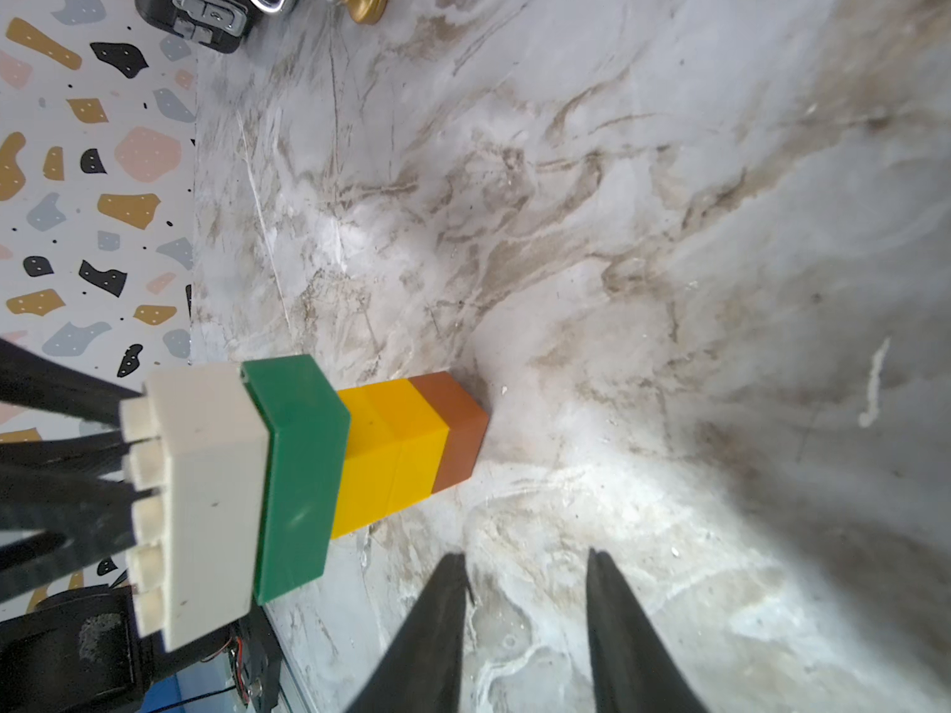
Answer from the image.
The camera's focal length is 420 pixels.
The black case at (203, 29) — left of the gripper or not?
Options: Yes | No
Yes
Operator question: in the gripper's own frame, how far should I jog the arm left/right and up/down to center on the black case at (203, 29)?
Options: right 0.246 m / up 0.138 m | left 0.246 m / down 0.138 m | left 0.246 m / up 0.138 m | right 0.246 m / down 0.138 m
left 0.246 m / up 0.138 m
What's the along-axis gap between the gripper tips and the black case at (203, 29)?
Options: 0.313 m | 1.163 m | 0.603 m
0.313 m
